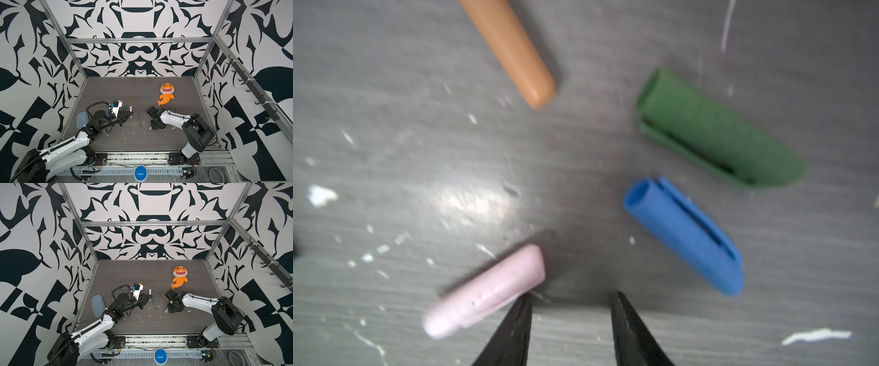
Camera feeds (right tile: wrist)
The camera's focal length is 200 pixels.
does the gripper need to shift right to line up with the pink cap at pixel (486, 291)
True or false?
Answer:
False
